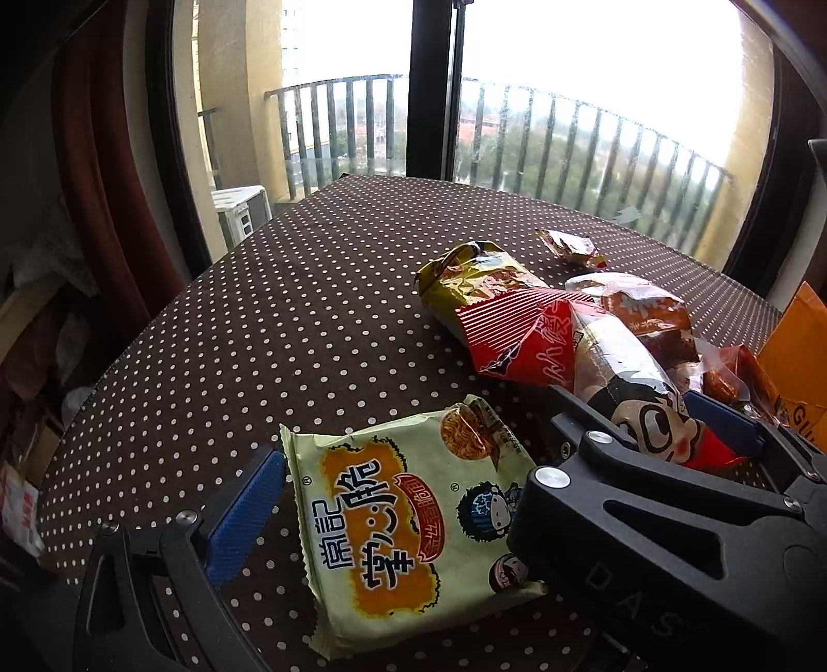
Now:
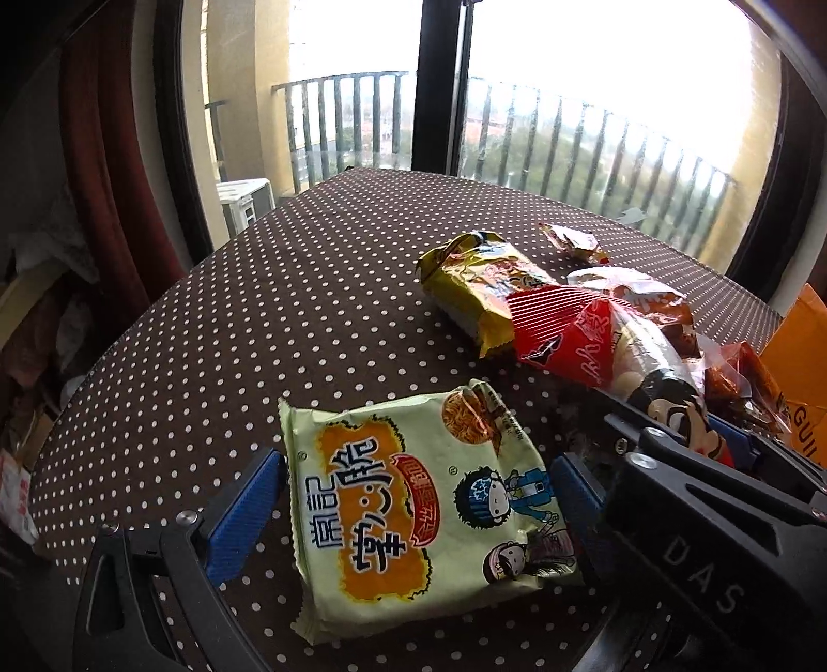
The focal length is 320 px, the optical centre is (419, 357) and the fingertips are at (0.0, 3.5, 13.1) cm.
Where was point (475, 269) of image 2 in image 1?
[473, 281]
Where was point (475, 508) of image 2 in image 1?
[478, 522]
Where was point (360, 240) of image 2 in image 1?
[357, 251]
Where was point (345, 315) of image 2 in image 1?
[345, 330]
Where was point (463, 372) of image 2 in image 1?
[463, 386]
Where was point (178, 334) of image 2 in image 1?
[178, 351]
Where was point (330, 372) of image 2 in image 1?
[332, 390]
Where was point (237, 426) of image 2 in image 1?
[242, 445]
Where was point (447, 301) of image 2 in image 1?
[445, 314]
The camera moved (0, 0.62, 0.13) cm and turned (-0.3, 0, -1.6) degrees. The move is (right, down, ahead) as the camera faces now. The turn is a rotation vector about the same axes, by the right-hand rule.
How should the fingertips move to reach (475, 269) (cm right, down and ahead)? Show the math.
In image 1: (473, 281)
Lens distortion: too large to triangulate
Depth ≈ 16.0 cm
Right of the camera ≈ 2.9 cm
Down from the camera ≈ -4.6 cm
From the fingertips = (right, down, depth) − fingertips = (2.9, -4.6, 16.0) − (0.0, 3.5, 13.1) = (2.9, -8.1, 2.9) cm
Is that point where the fingertips would close? no
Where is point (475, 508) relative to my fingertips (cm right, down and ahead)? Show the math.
In image 1: (478, 522)
Lens distortion: too large to triangulate
Depth ≈ 9.2 cm
Right of the camera ≈ 1.7 cm
Down from the camera ≈ 4.8 cm
From the fingertips = (right, down, depth) − fingertips = (1.7, 4.8, 9.2) − (0.0, 3.5, 13.1) = (1.7, 1.3, -3.9) cm
Is that point where the fingertips would close? maybe
